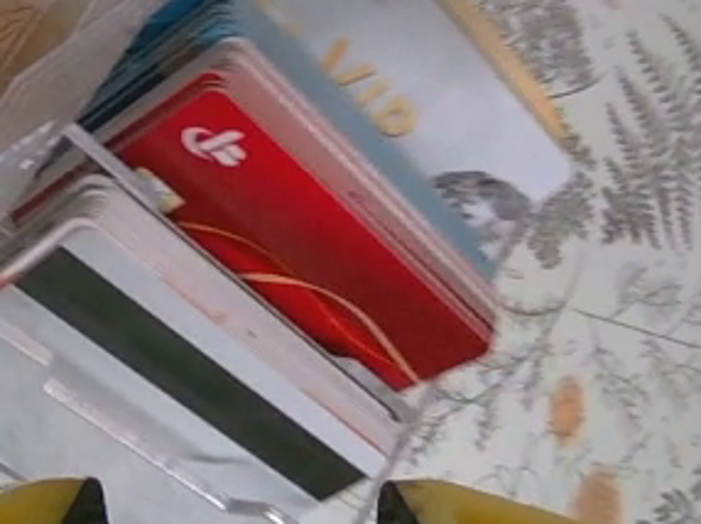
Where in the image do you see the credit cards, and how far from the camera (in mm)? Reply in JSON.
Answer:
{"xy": [295, 226], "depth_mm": 176}

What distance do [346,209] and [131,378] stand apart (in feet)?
0.164

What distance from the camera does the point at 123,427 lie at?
18.1cm

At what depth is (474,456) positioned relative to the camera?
304mm

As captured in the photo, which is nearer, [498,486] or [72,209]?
[72,209]

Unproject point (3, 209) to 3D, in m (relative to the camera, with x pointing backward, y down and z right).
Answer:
(-0.153, -0.009, -0.057)

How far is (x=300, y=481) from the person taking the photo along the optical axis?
0.197 m

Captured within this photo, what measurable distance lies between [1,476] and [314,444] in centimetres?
6.6

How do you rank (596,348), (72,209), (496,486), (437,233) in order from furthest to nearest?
(596,348) > (496,486) > (437,233) > (72,209)

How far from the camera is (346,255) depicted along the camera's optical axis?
0.182 metres

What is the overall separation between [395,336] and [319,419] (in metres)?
0.023

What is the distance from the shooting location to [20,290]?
0.158m

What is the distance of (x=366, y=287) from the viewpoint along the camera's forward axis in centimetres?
18.8

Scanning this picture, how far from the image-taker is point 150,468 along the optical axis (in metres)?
0.189

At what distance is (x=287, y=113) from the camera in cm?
16.6

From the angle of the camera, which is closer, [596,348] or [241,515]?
[241,515]

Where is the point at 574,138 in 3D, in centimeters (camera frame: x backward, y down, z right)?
(-35.6, -4.5, 8.0)

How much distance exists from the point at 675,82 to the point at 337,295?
27.4cm
